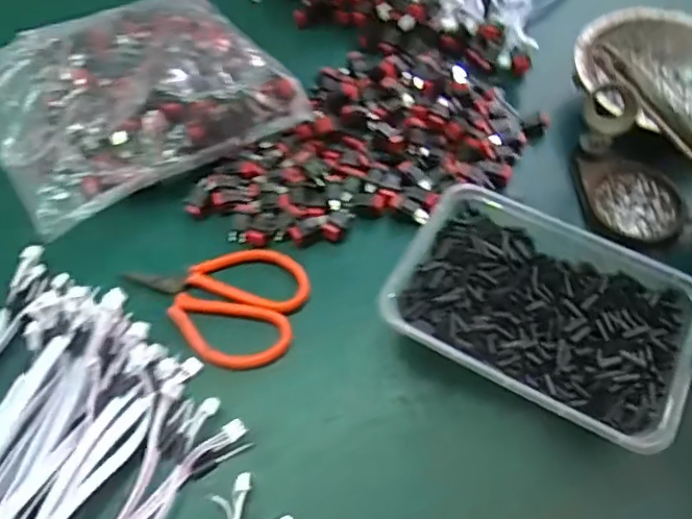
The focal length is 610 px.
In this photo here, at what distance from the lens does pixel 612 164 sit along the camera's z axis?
42.6 centimetres

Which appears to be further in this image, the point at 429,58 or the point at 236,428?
the point at 429,58

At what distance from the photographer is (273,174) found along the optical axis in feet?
1.391

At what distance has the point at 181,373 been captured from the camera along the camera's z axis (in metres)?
0.355

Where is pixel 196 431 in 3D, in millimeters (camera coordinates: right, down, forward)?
(-79, 91, 330)

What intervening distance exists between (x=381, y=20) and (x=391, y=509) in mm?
368

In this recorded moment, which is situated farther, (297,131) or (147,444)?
(297,131)

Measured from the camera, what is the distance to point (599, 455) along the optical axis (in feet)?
1.088

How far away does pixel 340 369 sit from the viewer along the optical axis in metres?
0.357

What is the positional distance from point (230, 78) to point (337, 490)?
0.893 feet

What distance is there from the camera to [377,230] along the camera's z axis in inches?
16.36

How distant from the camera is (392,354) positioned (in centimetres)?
36.4

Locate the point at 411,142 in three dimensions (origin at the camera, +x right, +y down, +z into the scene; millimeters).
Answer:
(46, -82, 428)

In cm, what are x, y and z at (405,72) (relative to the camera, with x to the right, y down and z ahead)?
(4.7, -14.5, 47.4)

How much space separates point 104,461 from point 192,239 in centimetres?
15.3

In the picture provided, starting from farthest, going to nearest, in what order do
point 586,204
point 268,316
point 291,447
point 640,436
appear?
point 586,204
point 268,316
point 291,447
point 640,436

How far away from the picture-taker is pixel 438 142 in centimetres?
43.3

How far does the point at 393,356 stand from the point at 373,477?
0.230 ft

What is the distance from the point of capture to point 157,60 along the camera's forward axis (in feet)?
1.404

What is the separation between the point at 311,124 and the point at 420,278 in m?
0.149

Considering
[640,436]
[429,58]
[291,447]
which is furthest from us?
[429,58]

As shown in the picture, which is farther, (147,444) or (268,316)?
(268,316)

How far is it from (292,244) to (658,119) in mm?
241
